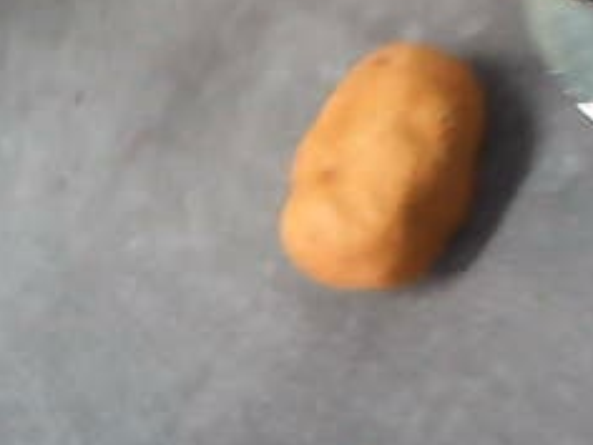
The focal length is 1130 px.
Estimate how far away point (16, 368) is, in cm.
44.8
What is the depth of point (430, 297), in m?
0.396
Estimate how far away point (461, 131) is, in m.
0.382
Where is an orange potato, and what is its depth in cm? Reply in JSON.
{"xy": [383, 167], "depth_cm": 36.8}
